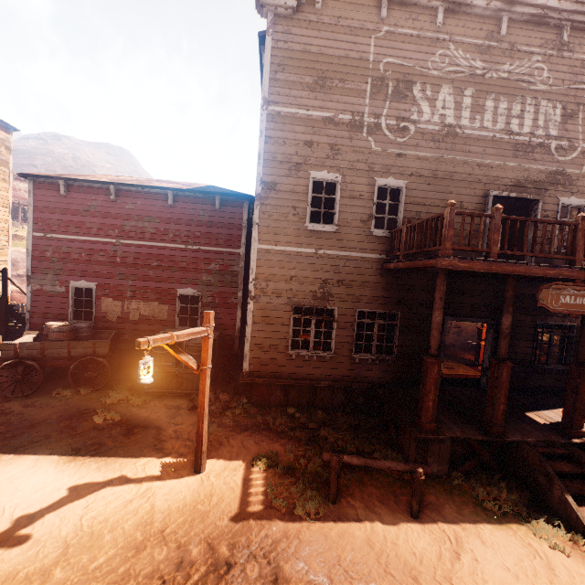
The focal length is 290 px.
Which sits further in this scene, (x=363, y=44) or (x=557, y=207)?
(x=557, y=207)

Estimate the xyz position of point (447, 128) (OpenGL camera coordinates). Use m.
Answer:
(4.72, 5.00, -8.91)

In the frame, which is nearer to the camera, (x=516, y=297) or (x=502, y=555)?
(x=502, y=555)

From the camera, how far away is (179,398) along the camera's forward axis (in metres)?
9.48

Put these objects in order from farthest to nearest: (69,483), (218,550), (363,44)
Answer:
(363,44) > (69,483) > (218,550)

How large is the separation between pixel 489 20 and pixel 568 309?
8945 millimetres

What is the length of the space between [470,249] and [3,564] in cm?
912

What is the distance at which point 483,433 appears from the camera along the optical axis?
21.9 feet

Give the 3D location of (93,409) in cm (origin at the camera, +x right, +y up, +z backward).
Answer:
(-566, -334, -832)

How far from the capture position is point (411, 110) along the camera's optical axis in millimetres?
8805

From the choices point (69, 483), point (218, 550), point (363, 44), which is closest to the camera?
point (218, 550)

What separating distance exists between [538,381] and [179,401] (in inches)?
463

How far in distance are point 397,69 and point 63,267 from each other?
13.4 m

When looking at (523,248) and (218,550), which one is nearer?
(218,550)

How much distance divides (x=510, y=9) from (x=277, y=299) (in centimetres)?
1097

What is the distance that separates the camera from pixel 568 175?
9.30 meters

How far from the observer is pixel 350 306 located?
29.8 ft

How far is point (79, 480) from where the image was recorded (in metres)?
5.65

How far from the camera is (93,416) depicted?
7.91 meters

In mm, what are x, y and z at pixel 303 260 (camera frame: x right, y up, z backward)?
(319, 985, -8875)

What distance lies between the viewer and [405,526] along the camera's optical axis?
16.9 feet

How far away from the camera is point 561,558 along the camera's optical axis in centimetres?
478

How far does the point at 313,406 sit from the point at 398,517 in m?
4.15
